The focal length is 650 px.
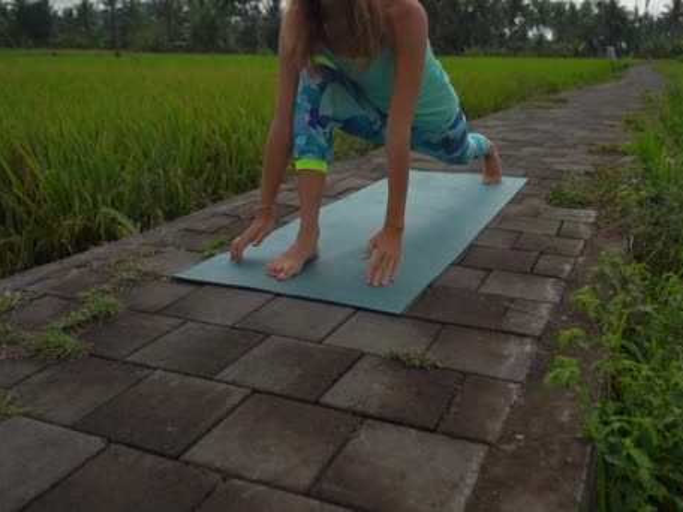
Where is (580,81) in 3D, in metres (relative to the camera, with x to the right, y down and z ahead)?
(4.45, -3.25, 11.76)

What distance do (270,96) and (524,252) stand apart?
3.15 m

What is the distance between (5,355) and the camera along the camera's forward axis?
1.40m

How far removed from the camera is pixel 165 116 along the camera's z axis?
132 inches

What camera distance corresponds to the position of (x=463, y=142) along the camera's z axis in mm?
2460

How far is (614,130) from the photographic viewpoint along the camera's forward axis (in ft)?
15.5

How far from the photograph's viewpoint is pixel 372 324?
58.7 inches

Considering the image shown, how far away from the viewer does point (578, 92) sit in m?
9.66

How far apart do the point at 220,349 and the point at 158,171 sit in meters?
1.49

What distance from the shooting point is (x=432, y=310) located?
1.56 m

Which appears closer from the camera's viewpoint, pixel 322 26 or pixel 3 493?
pixel 3 493

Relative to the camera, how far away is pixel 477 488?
92 cm

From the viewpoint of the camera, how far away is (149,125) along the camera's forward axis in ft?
10.3

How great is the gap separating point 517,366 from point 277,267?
2.52 feet

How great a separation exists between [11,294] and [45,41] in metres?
40.1

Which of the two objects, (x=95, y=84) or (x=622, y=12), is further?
(x=622, y=12)

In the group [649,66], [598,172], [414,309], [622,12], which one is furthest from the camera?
[622,12]

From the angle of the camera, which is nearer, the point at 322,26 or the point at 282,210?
the point at 322,26

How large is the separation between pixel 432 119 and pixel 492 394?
4.23ft

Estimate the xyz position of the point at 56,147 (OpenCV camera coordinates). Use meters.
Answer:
(-1.10, -0.42, 2.58)

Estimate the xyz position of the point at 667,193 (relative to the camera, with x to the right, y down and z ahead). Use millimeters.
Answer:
(1222, -233, 2349)

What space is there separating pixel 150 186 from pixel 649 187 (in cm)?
196

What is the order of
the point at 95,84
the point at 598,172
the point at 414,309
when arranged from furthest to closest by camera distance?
the point at 95,84
the point at 598,172
the point at 414,309
